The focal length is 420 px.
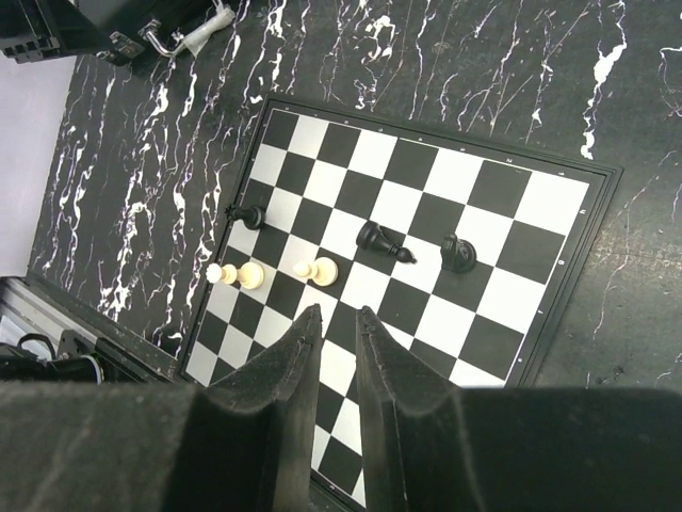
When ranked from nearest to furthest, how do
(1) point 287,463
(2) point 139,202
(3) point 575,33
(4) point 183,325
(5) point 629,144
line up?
(1) point 287,463
(5) point 629,144
(3) point 575,33
(4) point 183,325
(2) point 139,202

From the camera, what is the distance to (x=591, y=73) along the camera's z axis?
0.292 metres

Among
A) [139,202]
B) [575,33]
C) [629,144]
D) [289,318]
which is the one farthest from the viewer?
[139,202]

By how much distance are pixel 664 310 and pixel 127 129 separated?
0.615 meters

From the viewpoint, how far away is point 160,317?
49.8cm

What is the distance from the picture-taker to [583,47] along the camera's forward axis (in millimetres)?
296

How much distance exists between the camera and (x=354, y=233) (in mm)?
352

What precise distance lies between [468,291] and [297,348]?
22.7 cm

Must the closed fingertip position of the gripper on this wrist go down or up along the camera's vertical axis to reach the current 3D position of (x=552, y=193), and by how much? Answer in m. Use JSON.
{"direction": "up", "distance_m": 0.065}

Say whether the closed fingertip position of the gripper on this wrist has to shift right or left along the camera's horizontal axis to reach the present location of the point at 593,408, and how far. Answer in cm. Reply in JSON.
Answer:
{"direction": "right", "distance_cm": 2.1}

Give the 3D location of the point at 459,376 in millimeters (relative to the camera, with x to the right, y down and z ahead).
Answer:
(86, 84, 301)

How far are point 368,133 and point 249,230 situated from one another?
0.486ft

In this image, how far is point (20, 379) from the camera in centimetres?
44.5

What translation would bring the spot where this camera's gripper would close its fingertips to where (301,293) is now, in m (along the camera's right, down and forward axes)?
(-0.035, 0.010, 0.225)

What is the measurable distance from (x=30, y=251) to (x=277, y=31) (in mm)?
576

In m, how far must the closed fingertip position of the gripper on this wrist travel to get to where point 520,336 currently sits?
0.185

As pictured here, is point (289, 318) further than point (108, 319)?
No

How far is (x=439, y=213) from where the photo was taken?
317 millimetres

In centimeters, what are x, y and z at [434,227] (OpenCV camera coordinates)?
(7.0, -2.5, 31.8)

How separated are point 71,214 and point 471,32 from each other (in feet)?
1.927

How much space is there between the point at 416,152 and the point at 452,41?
0.103 meters

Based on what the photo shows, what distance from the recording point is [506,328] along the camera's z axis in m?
0.288

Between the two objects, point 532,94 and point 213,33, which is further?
point 213,33

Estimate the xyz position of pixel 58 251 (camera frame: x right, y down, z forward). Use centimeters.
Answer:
(-42.9, -1.4, 62.6)

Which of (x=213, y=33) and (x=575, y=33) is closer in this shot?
(x=575, y=33)

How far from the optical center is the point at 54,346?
616mm

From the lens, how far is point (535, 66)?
1.020 feet
